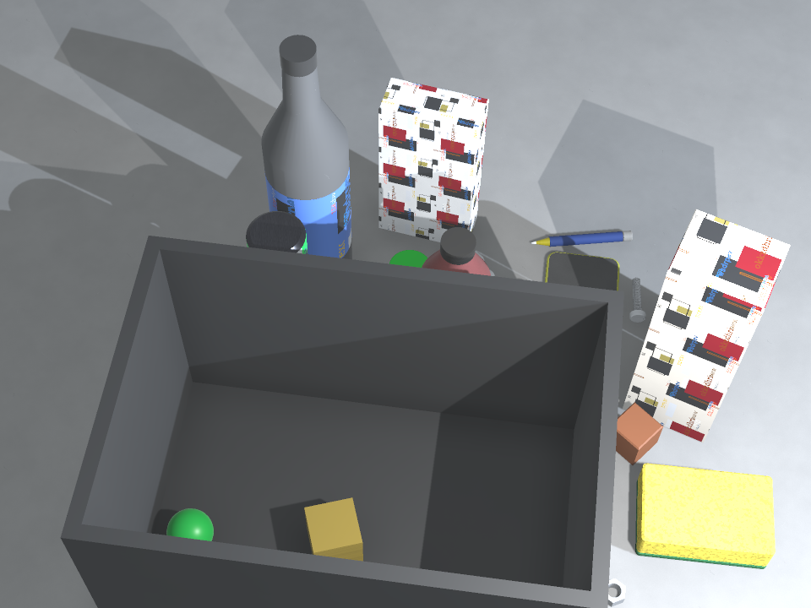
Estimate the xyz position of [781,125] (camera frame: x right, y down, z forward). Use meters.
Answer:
(0.403, -0.191, 1.414)

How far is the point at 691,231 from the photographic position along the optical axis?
41.42 inches

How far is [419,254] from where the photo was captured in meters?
1.245

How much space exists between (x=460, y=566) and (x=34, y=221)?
557mm

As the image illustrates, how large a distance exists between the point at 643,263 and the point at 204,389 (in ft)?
1.475

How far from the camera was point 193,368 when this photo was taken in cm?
121.0

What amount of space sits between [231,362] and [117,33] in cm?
48.1

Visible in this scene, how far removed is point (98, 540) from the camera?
3.010ft

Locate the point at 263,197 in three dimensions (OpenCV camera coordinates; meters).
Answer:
(-0.145, -0.109, 1.353)

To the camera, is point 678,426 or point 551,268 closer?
point 678,426

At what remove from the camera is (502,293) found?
103.8cm

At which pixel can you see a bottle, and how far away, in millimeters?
(308,155), 1125 millimeters

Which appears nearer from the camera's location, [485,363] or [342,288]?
[342,288]

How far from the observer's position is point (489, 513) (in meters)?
1.166

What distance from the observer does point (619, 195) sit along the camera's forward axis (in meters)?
1.361

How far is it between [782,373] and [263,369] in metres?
0.489

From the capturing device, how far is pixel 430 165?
1.227 meters

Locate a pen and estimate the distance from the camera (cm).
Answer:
(585, 239), 131.9 cm

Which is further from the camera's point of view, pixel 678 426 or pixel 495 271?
pixel 495 271
